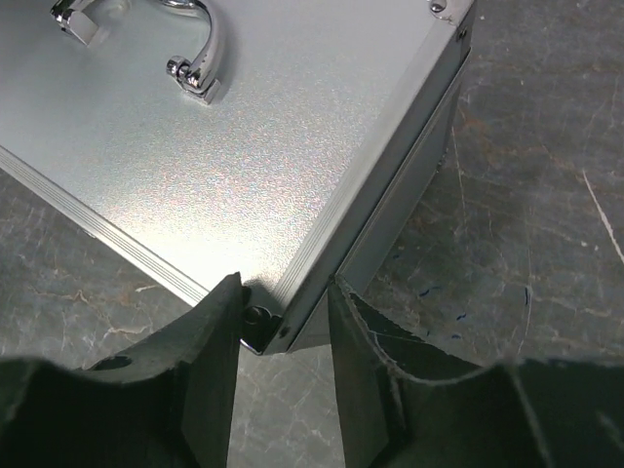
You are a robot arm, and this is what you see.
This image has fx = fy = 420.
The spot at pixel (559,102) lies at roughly 0.302 m from the camera.
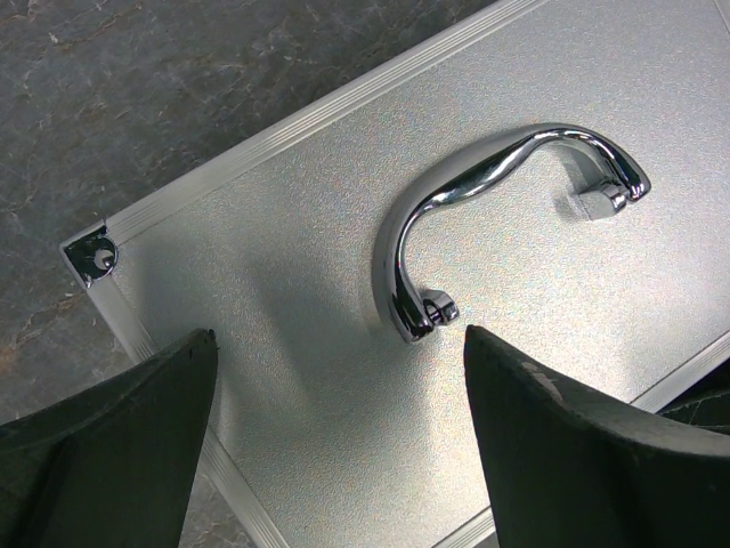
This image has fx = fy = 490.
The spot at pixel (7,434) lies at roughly 0.073 m from the camera.
